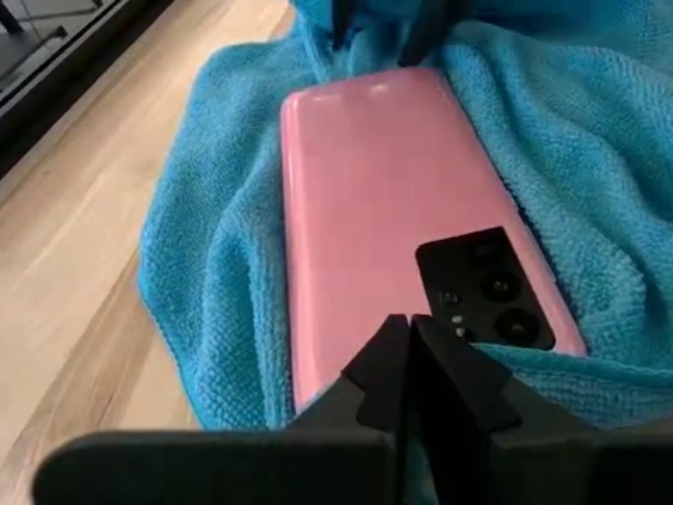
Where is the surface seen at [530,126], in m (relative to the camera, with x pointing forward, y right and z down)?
(0.158, 0.069, -0.045)

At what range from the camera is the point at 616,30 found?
0.19 m

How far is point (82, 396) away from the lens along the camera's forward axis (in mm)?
142

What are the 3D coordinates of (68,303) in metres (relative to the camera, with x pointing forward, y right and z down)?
(0.170, -0.096, 0.018)

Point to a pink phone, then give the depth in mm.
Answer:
(401,232), 136 mm

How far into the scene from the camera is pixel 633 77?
0.485 feet

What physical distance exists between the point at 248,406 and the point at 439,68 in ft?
0.51

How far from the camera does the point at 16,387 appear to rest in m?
0.15

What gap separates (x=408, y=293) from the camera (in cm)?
12.2

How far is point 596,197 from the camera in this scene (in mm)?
134

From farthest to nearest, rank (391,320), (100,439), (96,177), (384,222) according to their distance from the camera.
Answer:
1. (96,177)
2. (384,222)
3. (391,320)
4. (100,439)

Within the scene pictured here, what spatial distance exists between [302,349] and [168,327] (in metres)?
0.05

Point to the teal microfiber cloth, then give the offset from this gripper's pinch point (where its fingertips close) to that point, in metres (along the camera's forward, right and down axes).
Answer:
[619,184], offset (0.022, 0.067, -0.041)

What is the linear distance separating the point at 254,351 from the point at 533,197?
0.313 feet

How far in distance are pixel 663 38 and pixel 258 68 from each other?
18.1 cm

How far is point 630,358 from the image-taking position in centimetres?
10.3

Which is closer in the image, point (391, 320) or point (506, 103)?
point (391, 320)

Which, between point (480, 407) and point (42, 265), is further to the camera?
point (42, 265)

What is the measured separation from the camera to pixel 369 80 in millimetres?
189
